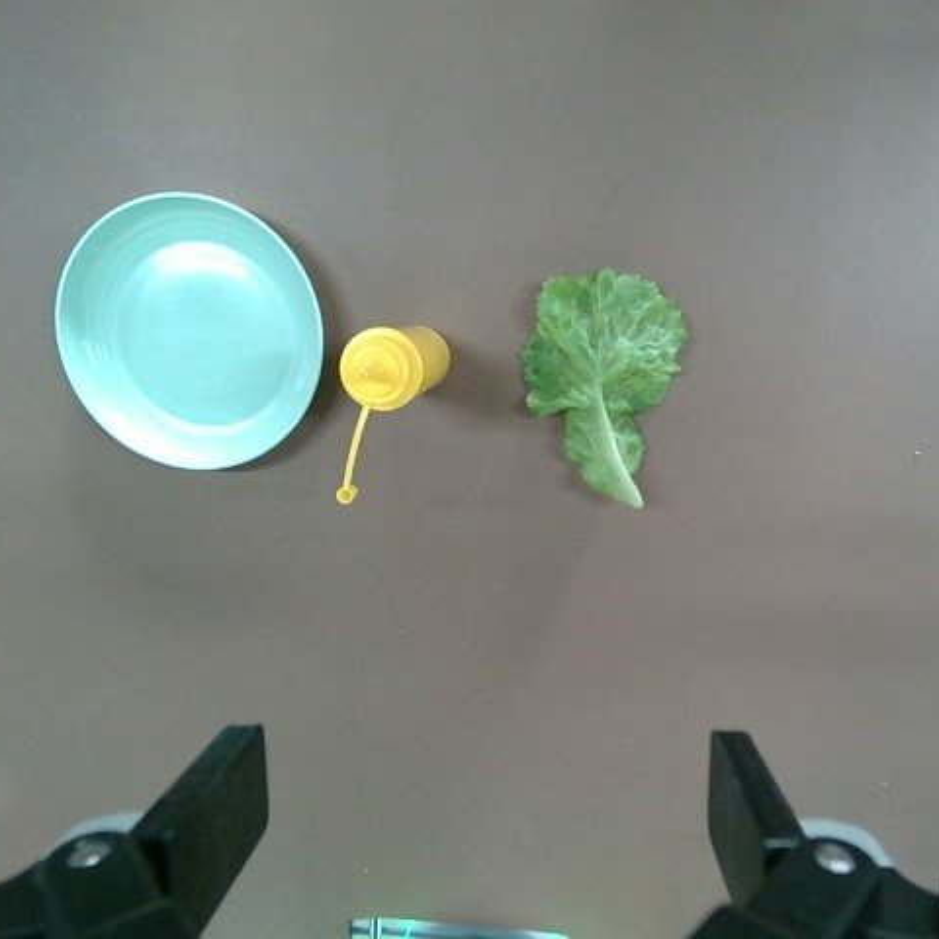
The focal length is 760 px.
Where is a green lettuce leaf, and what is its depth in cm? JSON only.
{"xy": [607, 341], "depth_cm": 54.8}
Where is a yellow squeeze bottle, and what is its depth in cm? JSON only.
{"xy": [390, 366], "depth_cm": 42.1}
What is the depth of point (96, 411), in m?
0.56
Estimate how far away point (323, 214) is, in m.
0.55
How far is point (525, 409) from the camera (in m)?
0.58
